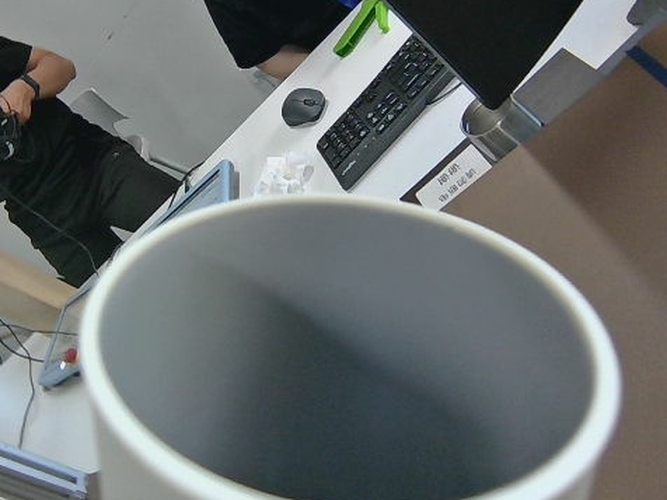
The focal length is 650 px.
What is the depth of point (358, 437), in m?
0.157
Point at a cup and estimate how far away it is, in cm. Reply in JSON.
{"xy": [292, 350], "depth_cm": 14.9}
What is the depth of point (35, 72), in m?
1.696
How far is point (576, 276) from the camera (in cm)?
46.8
